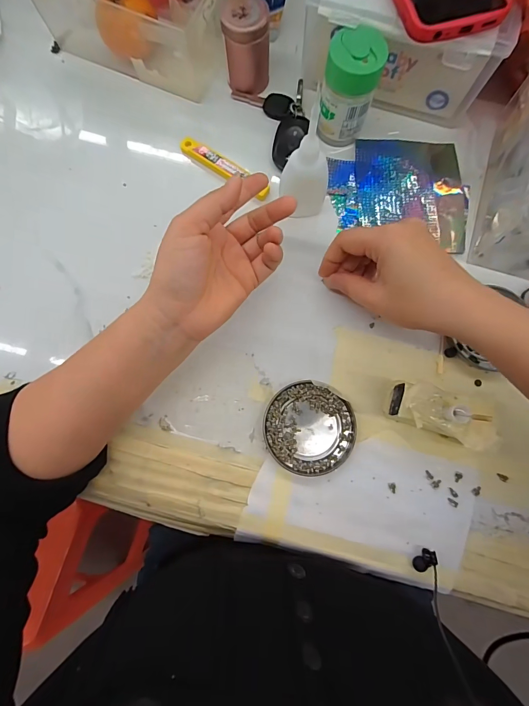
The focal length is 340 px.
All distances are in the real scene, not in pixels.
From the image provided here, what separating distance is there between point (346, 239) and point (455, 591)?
11.91 inches

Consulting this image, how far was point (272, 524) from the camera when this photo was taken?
288 mm

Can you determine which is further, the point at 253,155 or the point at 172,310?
the point at 253,155

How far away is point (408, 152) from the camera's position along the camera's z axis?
0.353 metres

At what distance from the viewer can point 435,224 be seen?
33.3cm

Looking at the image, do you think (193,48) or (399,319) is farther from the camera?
(193,48)

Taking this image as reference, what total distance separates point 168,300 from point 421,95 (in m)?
0.331

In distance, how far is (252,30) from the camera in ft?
1.027

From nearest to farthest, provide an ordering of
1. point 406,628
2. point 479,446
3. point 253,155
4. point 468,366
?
point 406,628, point 479,446, point 468,366, point 253,155

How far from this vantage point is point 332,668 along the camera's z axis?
0.586 ft

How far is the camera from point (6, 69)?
402 millimetres

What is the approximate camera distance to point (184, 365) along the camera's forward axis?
313mm

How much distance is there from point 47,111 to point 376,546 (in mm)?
648

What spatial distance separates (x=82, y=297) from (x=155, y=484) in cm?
18.9

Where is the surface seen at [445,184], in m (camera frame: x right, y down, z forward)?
(0.181, -0.170, 0.342)

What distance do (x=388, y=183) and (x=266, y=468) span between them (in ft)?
0.995

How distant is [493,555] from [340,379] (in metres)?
0.193

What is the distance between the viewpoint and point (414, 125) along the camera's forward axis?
14.14 inches

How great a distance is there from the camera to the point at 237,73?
1.143 ft

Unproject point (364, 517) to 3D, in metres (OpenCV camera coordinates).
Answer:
(0.086, 0.141, 0.293)

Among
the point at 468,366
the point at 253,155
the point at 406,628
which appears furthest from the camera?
the point at 253,155

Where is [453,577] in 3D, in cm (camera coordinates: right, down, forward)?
(15.7, 18.7, 28.3)
